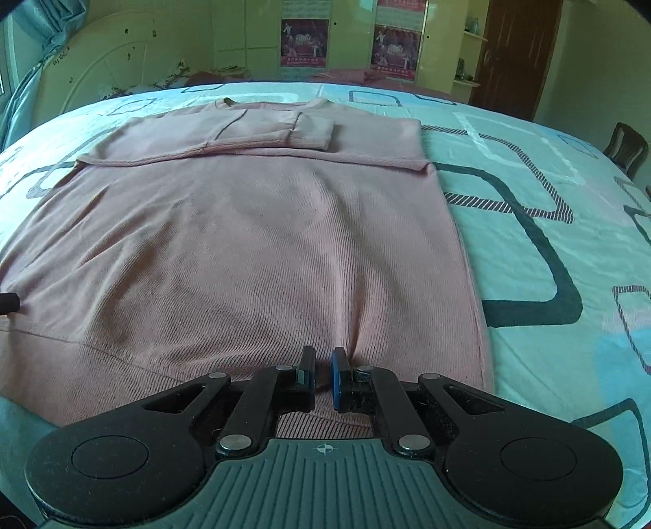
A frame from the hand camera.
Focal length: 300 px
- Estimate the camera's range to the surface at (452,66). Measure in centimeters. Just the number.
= 194.7
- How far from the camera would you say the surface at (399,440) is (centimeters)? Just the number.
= 5.7
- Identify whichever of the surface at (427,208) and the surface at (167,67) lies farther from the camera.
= surface at (167,67)
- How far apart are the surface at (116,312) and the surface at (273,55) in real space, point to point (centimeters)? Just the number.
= 269.1
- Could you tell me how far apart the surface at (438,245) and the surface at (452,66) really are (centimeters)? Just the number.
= 268.1
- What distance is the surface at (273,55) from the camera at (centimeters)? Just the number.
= 202.3
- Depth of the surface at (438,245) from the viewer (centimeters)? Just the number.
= 22.6
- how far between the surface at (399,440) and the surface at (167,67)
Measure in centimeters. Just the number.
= 220.7
